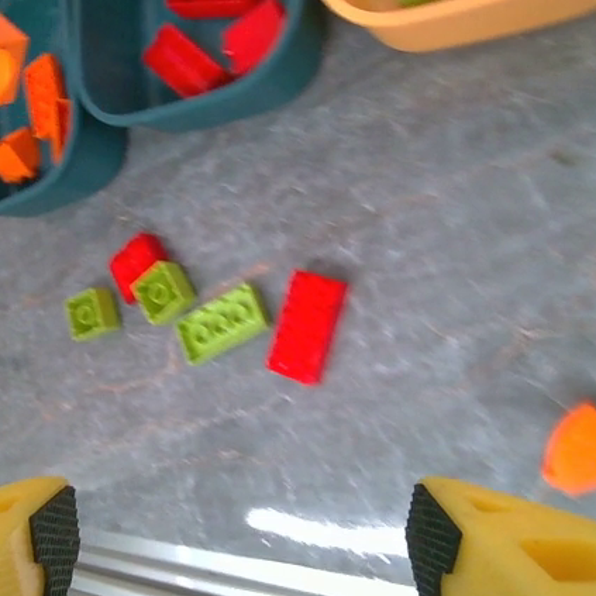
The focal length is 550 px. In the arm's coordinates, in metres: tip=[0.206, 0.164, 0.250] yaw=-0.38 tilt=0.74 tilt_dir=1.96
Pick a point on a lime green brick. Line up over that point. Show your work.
Lime green brick: pixel (228, 320)
Going straight down, the gripper lands at: (478, 380)
Gap right in the image ≈ -0.151 m
Gap up in the image ≈ 0.032 m
Image right, in the arm's axes = (cos(yaw), sin(yaw)) = (cos(-0.38), sin(-0.38)) = (0.929, -0.371)
Image up, in the arm's axes = (-sin(yaw), cos(yaw)) = (0.371, 0.929)
Move = gap right * image right + gap up * image up = -0.151 * (0.929, -0.371) + 0.032 * (0.371, 0.929) = (-0.128, 0.086) m
Goal = tip + move = (0.206, 0.164) + (-0.128, 0.086) = (0.078, 0.250) m
Length of the move = sqrt((-0.128)^2 + 0.086^2) = 0.154 m
Lined up before moving (within 0.02 m)? 0.154 >= 0.02, so no
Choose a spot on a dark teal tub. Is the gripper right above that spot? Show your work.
Dark teal tub: pixel (119, 10)
Going straight down, the gripper lands at: (478, 380)
Gap right in the image ≈ -0.229 m
Gap up in the image ≈ 0.256 m
Image right, in the arm's axes = (cos(yaw), sin(yaw)) = (cos(-0.38), sin(-0.38)) = (0.929, -0.371)
Image up, in the arm's axes = (-sin(yaw), cos(yaw)) = (0.371, 0.929)
Move = gap right * image right + gap up * image up = -0.229 * (0.929, -0.371) + 0.256 * (0.371, 0.929) = (-0.118, 0.323) m
Goal = tip + move = (0.206, 0.164) + (-0.118, 0.323) = (0.088, 0.487) m
Length of the move = sqrt((-0.118)^2 + 0.323^2) = 0.344 m
Lined up (within 0.02 m)? 0.344 >= 0.02, so no
